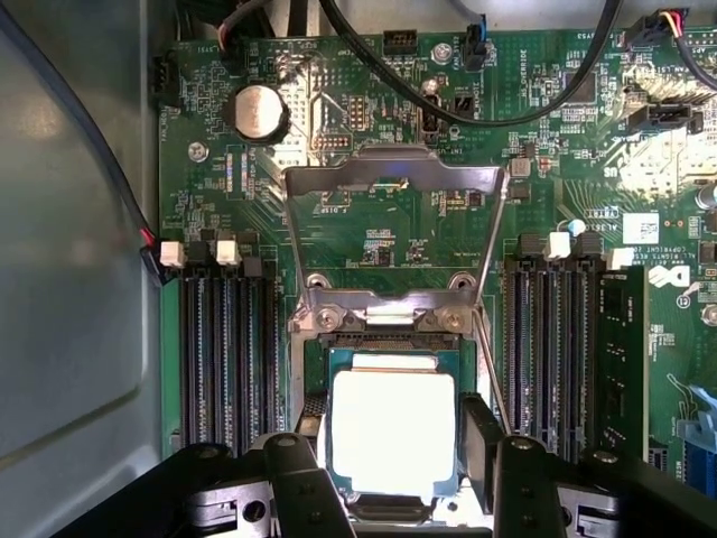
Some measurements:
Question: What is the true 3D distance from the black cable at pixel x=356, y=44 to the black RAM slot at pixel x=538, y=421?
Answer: Around 14.7cm.

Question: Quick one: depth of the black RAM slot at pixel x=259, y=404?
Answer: Around 17.0cm.

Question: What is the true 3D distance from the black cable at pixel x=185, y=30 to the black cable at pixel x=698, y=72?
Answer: Around 19.2cm.

